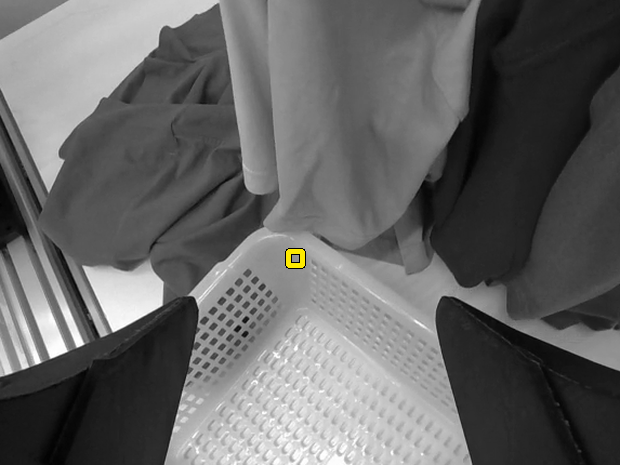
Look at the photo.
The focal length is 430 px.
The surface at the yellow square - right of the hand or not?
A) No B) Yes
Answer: A
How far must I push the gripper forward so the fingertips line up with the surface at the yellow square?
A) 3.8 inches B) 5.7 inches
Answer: B
